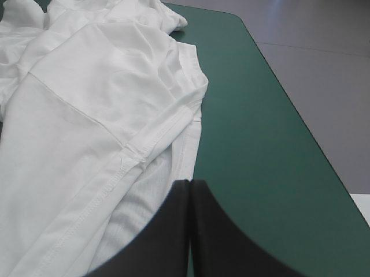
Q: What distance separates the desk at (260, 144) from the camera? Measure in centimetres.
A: around 37.2 centimetres
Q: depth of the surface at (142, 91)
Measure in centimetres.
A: around 36.2 centimetres
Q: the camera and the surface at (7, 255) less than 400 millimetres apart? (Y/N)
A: Y
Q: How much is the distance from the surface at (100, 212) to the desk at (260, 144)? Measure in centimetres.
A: around 21.7 centimetres
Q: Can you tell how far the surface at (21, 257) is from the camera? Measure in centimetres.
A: around 21.8 centimetres
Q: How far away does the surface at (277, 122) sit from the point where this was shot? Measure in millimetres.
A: around 414 millimetres
